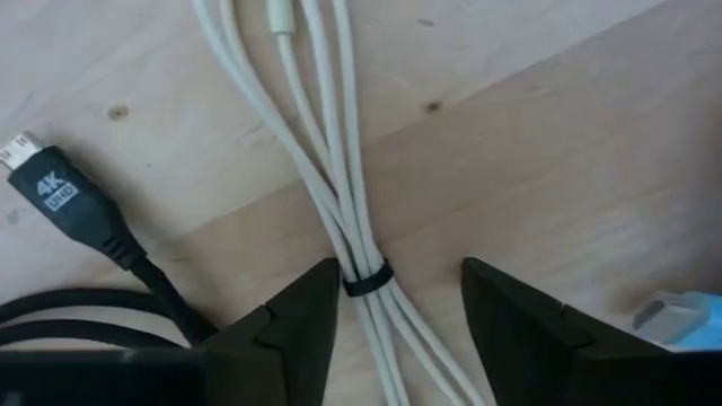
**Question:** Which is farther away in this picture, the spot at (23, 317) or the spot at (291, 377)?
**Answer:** spot at (23, 317)

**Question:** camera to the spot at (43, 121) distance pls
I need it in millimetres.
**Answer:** 91

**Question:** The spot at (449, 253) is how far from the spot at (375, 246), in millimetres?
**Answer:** 20

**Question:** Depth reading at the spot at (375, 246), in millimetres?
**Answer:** 97

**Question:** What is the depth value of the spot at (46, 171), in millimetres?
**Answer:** 84

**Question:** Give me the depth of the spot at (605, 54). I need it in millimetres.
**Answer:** 83

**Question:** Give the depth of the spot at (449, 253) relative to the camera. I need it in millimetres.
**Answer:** 99

